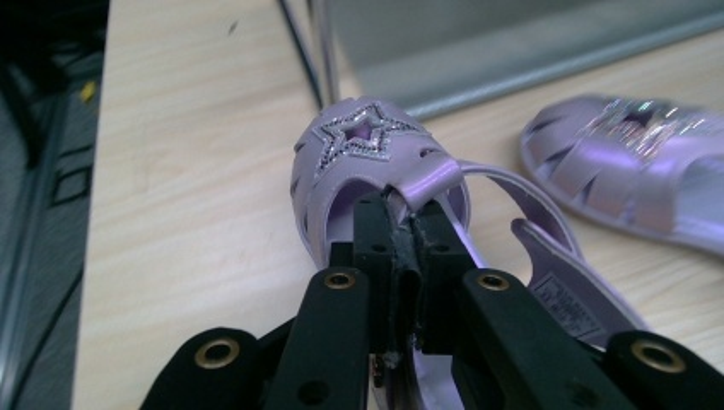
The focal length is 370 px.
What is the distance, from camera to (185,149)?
252 millimetres

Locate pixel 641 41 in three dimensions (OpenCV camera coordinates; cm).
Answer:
(19.1, -11.2, 25.2)

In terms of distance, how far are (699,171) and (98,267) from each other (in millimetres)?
328

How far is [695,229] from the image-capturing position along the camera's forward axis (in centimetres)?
17.5

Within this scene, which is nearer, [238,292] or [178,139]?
[238,292]

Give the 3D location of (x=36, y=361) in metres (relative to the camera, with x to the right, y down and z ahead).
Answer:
(-0.719, 0.345, 0.814)

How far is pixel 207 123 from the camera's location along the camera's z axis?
262 mm

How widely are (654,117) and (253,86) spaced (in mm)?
247

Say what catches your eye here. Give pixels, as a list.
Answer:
- lilac star-trimmed plastic sandal [362, 154]

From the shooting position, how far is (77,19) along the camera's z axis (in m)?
1.229

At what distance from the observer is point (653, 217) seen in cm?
17.3

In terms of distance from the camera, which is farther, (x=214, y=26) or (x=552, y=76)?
(x=214, y=26)

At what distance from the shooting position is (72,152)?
1135mm

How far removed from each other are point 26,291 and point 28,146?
50.3 centimetres

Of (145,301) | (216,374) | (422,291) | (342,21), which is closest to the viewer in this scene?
(216,374)

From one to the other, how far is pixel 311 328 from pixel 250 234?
6.39 inches

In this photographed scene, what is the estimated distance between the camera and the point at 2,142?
3.865 feet

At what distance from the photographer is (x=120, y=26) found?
340mm
